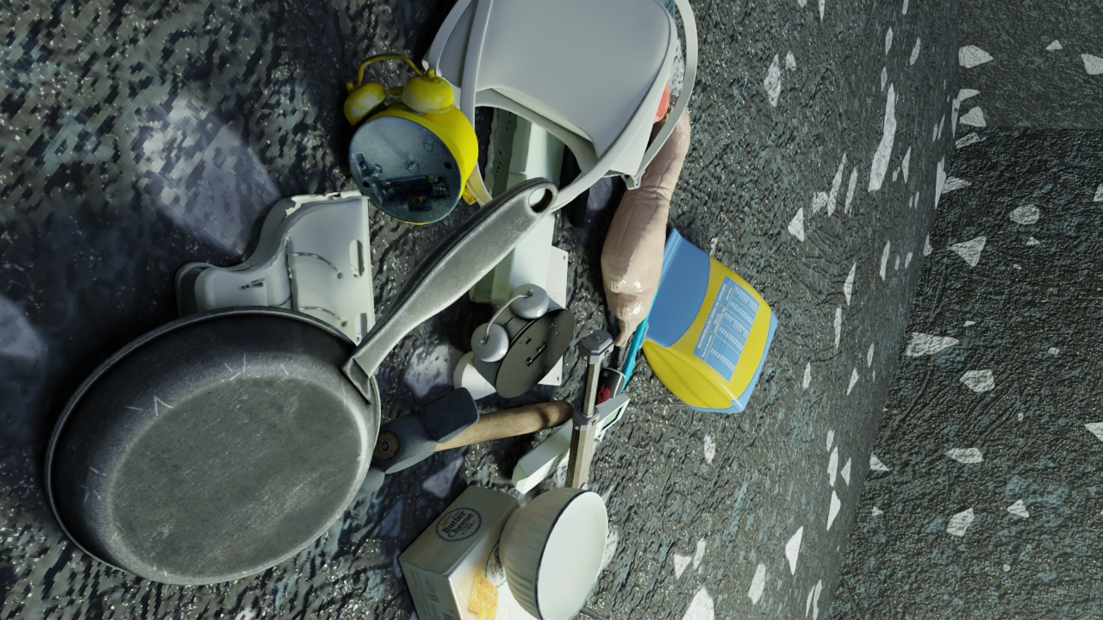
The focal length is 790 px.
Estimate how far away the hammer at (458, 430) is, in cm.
68.8
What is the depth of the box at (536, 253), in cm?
70.3
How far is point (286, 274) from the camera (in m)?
0.454
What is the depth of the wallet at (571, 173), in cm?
73.8
